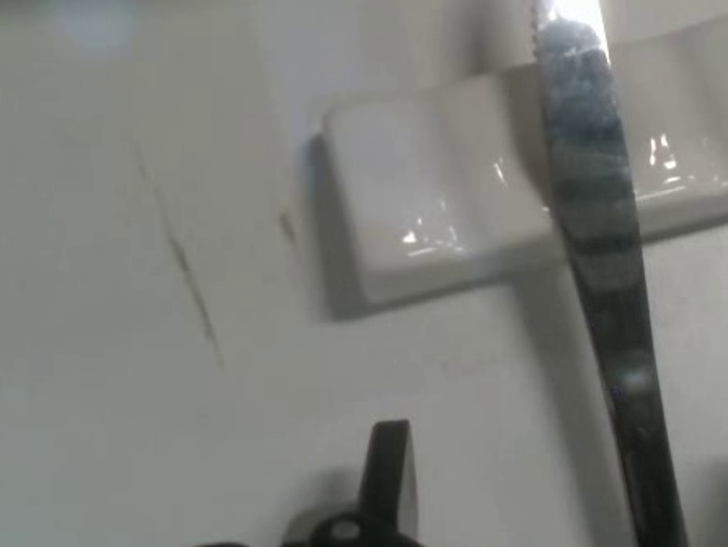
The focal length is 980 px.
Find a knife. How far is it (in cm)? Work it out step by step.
Position in the image: (593, 188)
Opposite edges: (566, 244), (638, 232)
Size in pixels = √((638 - 566)² + (244 - 232)²) = 73 px
Physical size ≈ 1.5 cm
Distance = focal length · physical size / size in pixels = 980 · 1.5 / 73 = 20.1 cm
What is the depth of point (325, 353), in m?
0.219
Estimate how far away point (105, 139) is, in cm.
22.8
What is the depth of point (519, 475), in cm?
21.6
